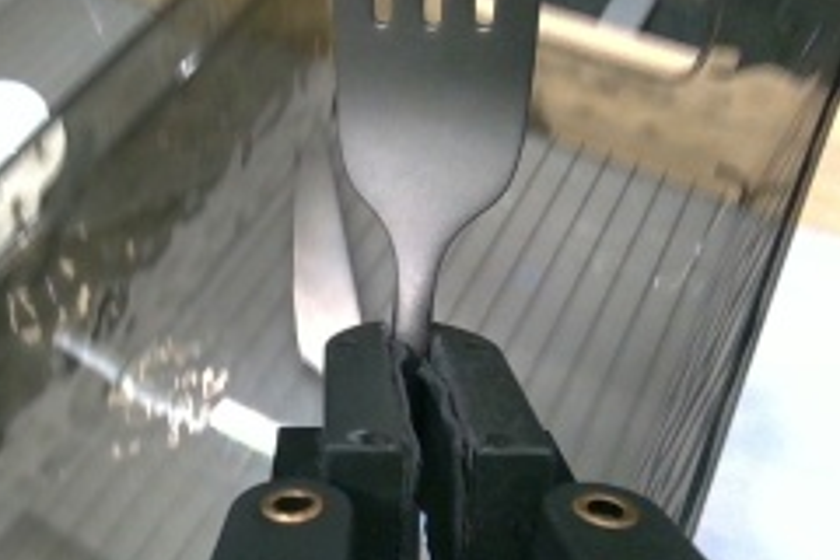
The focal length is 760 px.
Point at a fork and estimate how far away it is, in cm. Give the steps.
Pixel: (435, 75)
Edges: (341, 131), (523, 131)
Size in the image = 523 − 341 = 182 px
Actual size ≈ 2.0 cm
Depth = focal length × actual size / size in the image = 760 × 2.0 / 182 = 8.4 cm
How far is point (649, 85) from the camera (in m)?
0.250
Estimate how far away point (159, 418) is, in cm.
23.0
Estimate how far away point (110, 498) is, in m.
0.219
